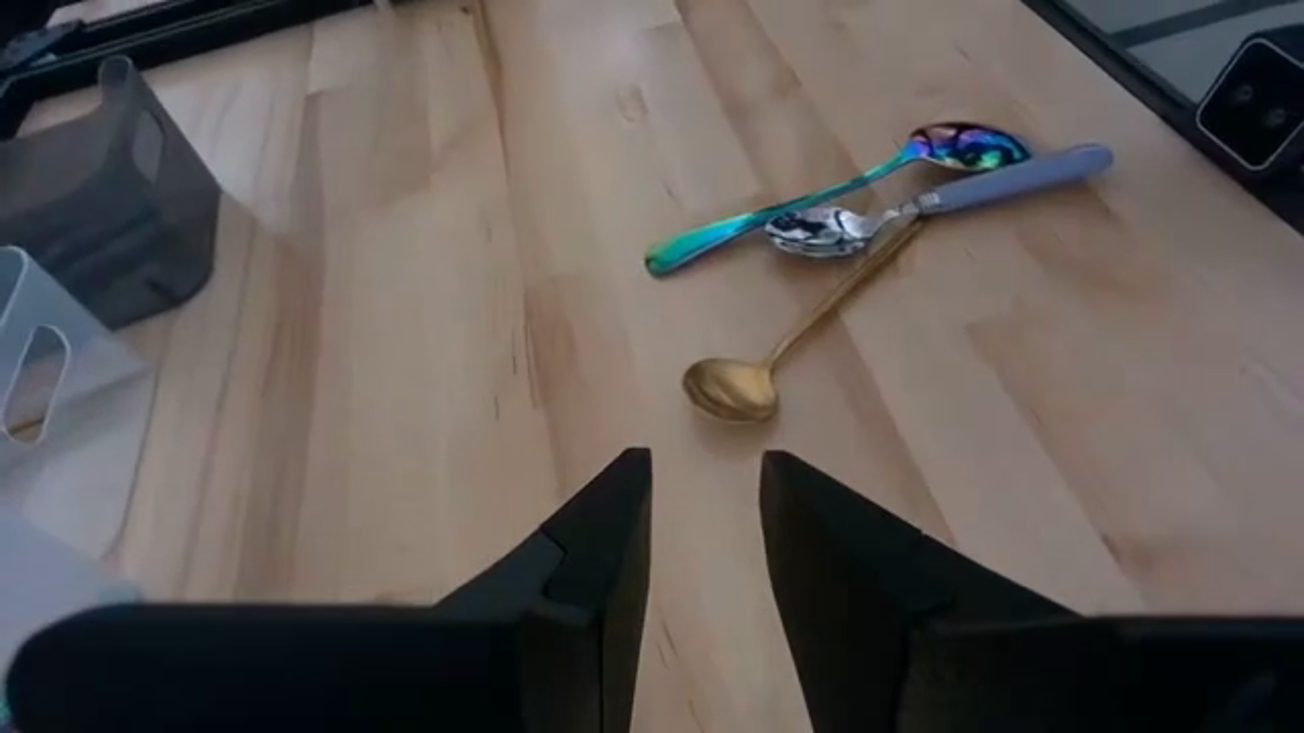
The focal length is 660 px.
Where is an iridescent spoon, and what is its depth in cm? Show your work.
Pixel: (962, 145)
Endpoints: (654, 245), (1008, 133)
Apparent size = √((1008 − 654)² + (245 − 133)²) = 371 px
Physical size ≈ 18.7 cm
Distance from the camera = focal length × physical size / apparent size = 660 × 18.7 / 371 = 33.3 cm
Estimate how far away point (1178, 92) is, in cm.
33.7
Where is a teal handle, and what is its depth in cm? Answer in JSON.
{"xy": [673, 253], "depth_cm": 32.4}
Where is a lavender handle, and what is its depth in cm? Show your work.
Pixel: (1066, 165)
Endpoints: (919, 204), (1112, 154)
Apparent size = √((1112 − 919)² + (204 − 154)²) = 199 px
Physical size ≈ 9.3 cm
Distance from the camera = focal length × physical size / apparent size = 660 × 9.3 / 199 = 30.8 cm
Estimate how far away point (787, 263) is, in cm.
32.0
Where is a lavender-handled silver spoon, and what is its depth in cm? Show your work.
Pixel: (818, 233)
Endpoints: (774, 244), (1110, 166)
Apparent size = √((1110 − 774)² + (244 − 166)²) = 345 px
Physical size ≈ 16.4 cm
Distance from the camera = focal length × physical size / apparent size = 660 × 16.4 / 345 = 31.4 cm
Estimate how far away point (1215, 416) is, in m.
0.24
